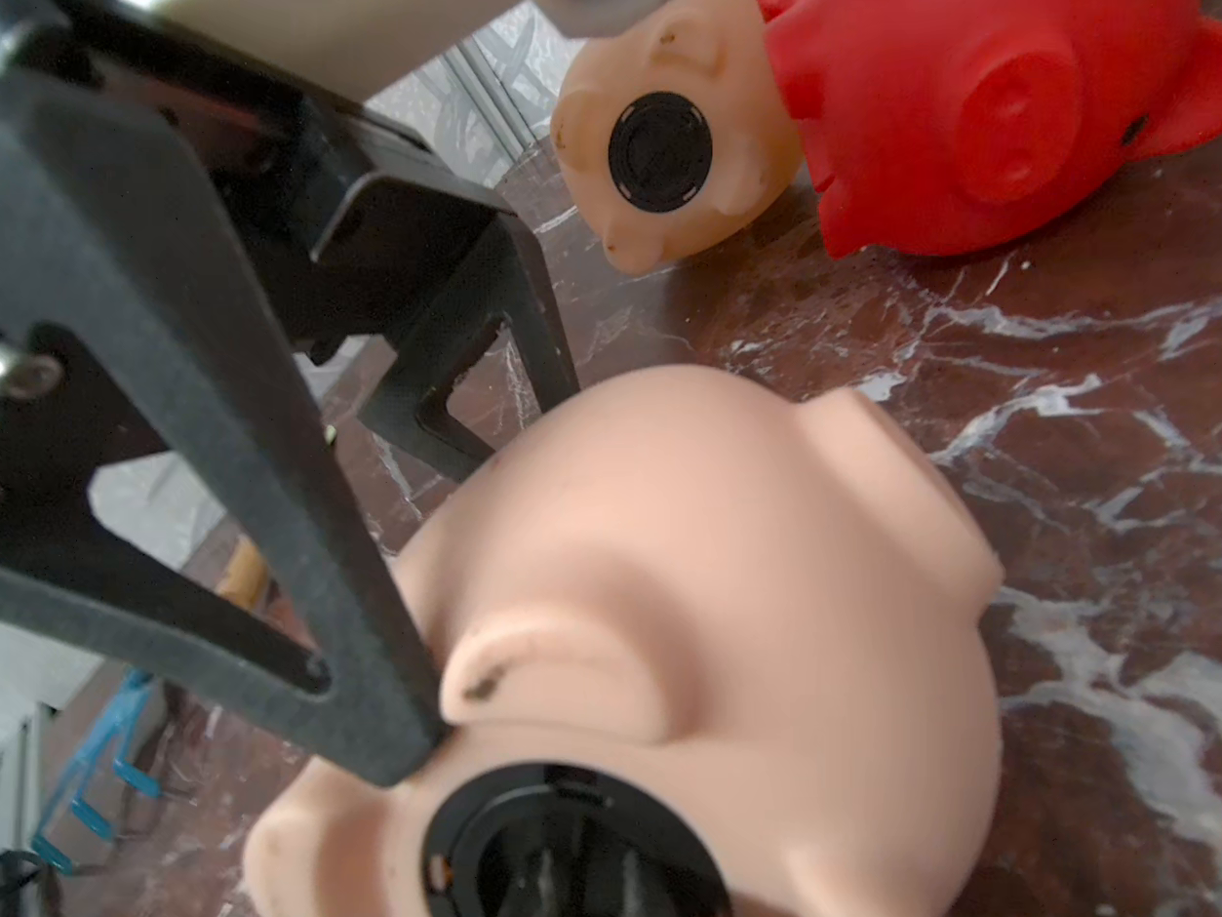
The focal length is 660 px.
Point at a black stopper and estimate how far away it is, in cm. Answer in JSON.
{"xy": [658, 150], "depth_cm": 28.1}
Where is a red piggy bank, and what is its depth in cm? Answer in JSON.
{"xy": [985, 87], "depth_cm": 16.0}
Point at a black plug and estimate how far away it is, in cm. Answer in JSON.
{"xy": [458, 857], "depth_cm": 9.4}
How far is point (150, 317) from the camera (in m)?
0.067
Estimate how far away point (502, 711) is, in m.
0.076
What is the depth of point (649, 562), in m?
0.080
